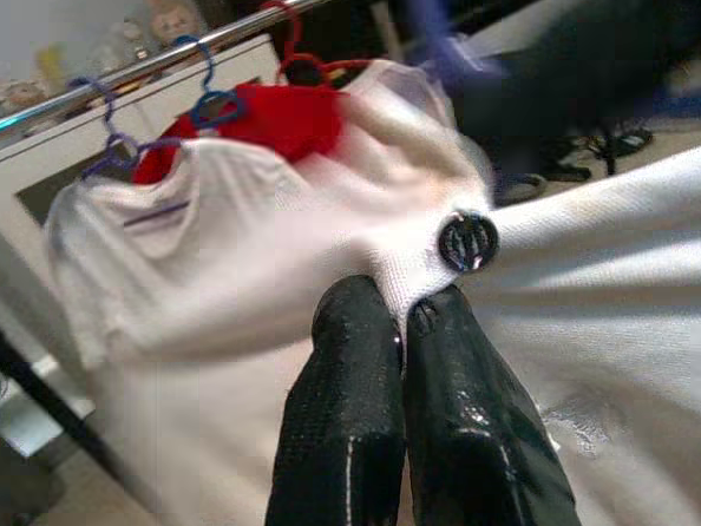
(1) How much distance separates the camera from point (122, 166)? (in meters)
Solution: 0.589 m
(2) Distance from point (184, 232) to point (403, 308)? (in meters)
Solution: 0.556 m
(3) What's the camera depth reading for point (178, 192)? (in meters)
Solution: 0.583 m
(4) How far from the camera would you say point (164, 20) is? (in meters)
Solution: 1.193 m
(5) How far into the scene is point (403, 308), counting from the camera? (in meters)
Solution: 0.080 m
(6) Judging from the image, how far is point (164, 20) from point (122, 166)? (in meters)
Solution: 0.795 m
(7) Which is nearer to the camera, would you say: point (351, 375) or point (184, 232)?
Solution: point (351, 375)
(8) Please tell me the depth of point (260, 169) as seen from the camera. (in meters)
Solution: 0.551 m
